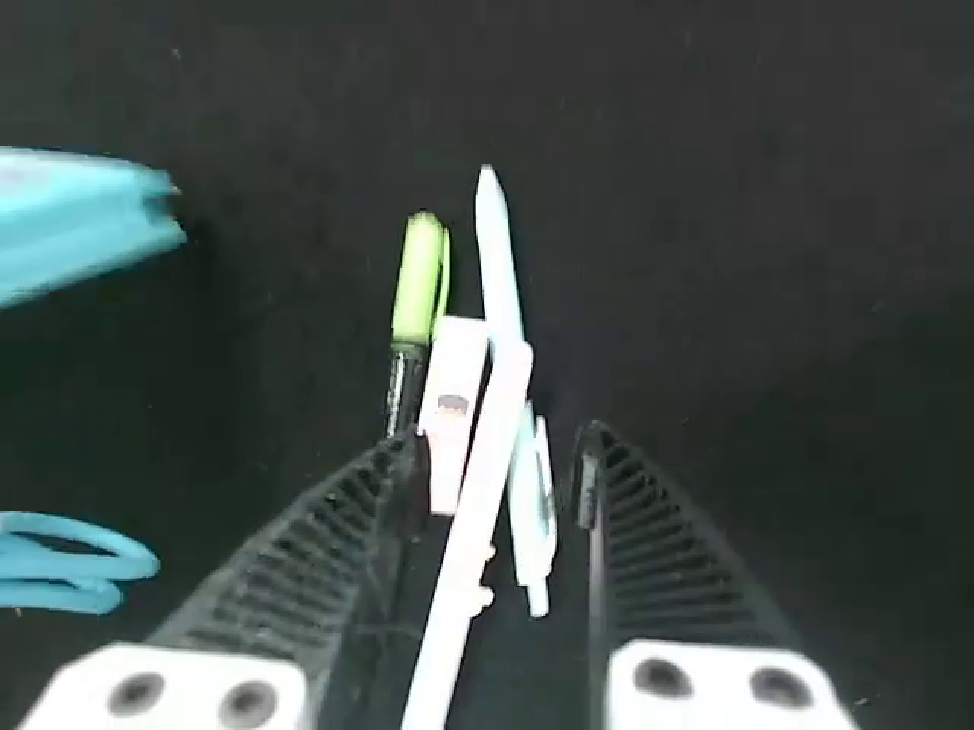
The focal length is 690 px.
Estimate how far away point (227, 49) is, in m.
0.249
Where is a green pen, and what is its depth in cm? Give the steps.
Location: (423, 269)
Opposite edges: (391, 322), (433, 329)
Span in pixels = sqrt((433 - 391)**2 + (329 - 322)**2) = 43 px
Physical span ~ 1.4 cm
Distance from the camera = focal length * physical span / span in pixels = 690 * 1.4 / 43 = 22.5 cm
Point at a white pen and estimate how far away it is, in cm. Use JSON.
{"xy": [528, 478], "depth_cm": 22.0}
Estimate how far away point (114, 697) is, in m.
0.074
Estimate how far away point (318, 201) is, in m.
0.241
